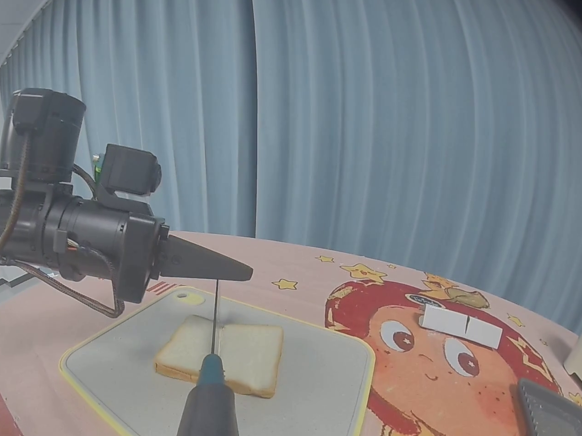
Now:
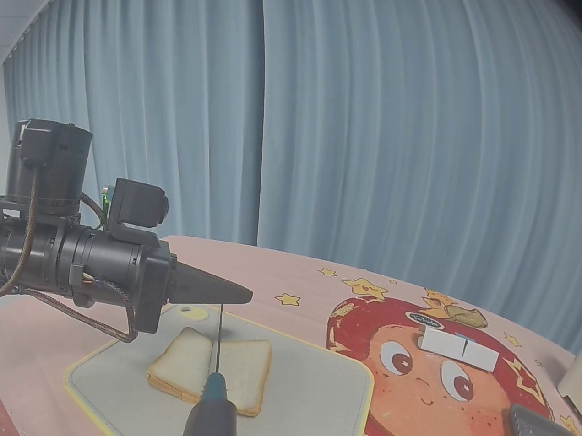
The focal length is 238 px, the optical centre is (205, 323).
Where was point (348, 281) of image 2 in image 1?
[346, 267]
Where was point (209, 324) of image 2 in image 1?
[206, 307]
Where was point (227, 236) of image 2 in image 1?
[225, 230]
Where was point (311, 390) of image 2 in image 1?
[310, 366]
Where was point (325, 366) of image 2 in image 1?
[324, 343]
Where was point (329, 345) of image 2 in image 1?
[328, 324]
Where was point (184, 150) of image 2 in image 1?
[180, 149]
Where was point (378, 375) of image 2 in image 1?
[380, 352]
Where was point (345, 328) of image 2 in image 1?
[344, 308]
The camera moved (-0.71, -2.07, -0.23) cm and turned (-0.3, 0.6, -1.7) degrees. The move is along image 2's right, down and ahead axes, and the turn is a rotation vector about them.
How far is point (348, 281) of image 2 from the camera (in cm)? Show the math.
Same point in image 1: (346, 267)
Lens distortion: too large to triangulate
Depth ≈ 39.3 cm
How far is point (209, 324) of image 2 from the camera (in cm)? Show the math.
Same point in image 1: (206, 307)
Lens distortion: small
Without the rotation = (206, 307) rotated by (0.3, -0.6, 1.7) degrees = (204, 306)
Disparity in y = 306 - 324 = -18 px
Pixels from centre = 306 - 323 = -17 px
Depth = (focal length · move down - pixels from centre · move ahead) / disparity = (238 · (-2.07) - (-17) · (-0.23)) / (-18) = (-492.66 - 3.91) / (-18) = -496.57 / (-18) = 27.6 cm
